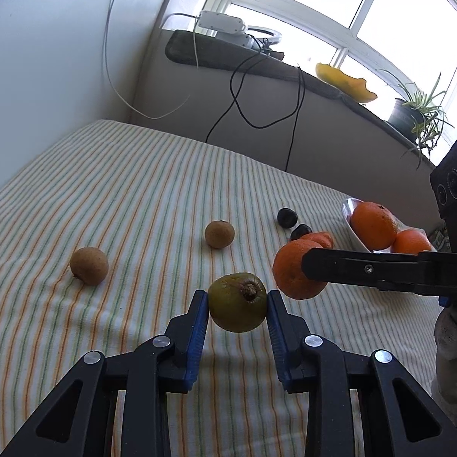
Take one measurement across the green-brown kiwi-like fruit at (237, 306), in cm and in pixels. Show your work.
Actual span ≈ 3.2 cm
Edge pixels: (236, 272), (238, 333)
Span in the image = √((238 - 236)² + (333 - 272)²) = 61 px
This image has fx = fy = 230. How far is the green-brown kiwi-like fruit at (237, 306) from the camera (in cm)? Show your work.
Distance from the camera = focal length · actual span / span in the image = 230 · 3.2 / 61 = 12.1 cm
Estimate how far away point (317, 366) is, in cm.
6.8
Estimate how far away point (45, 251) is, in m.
0.133
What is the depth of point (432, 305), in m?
0.271
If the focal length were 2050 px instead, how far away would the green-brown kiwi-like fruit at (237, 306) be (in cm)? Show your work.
Distance from the camera = focal length · actual span / span in the image = 2050 · 3.2 / 61 = 107.5 cm
